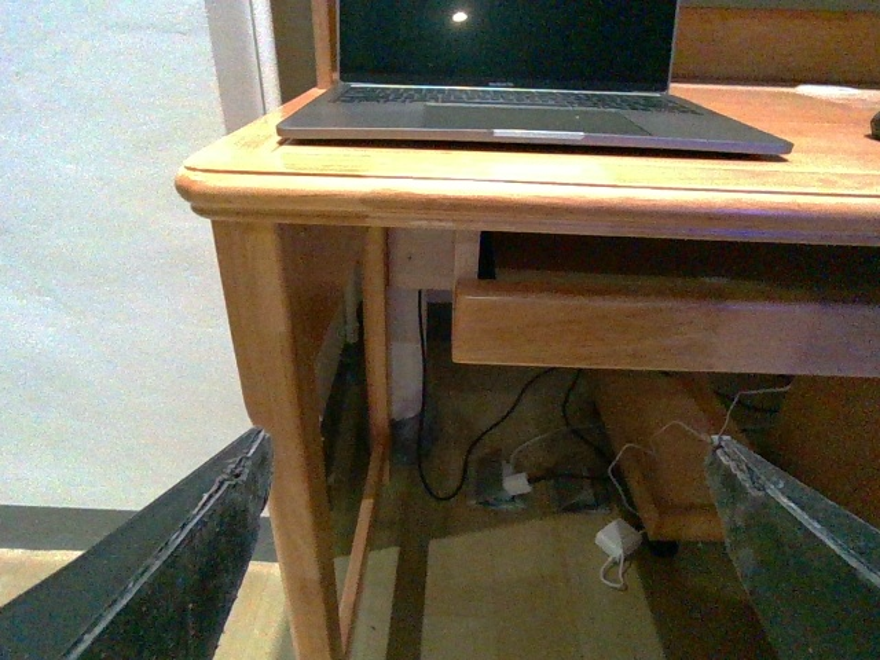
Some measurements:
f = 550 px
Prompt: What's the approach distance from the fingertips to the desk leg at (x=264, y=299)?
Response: Approx. 20.9 centimetres.

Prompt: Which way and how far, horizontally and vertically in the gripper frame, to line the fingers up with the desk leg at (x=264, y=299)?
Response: Shift 11.0 centimetres to the left and 7.0 centimetres down.

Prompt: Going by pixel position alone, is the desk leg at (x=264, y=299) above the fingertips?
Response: Yes.

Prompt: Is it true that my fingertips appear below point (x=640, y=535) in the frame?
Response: No.

